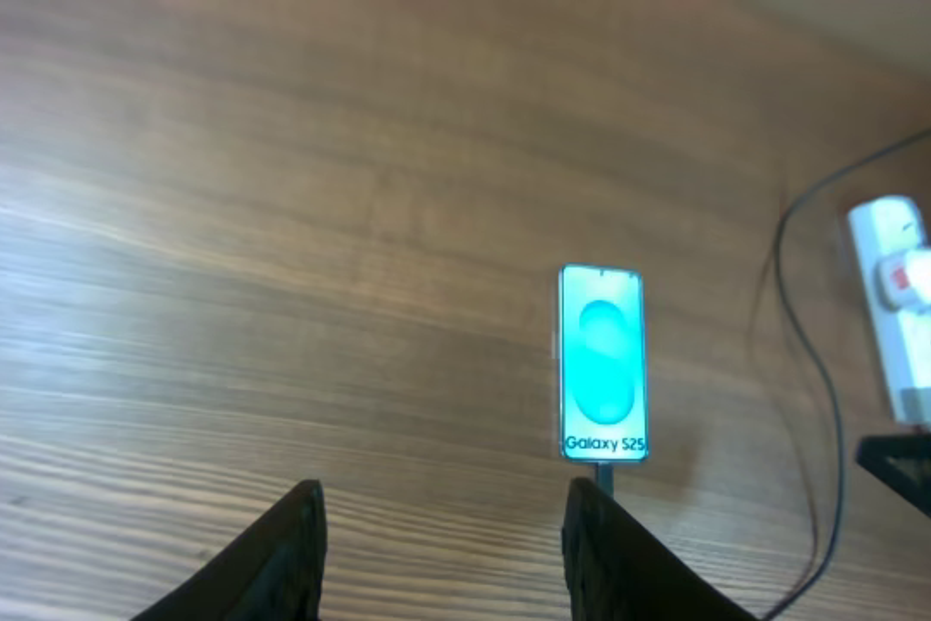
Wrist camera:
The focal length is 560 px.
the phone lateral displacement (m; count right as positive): 0.12
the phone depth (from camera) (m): 0.42
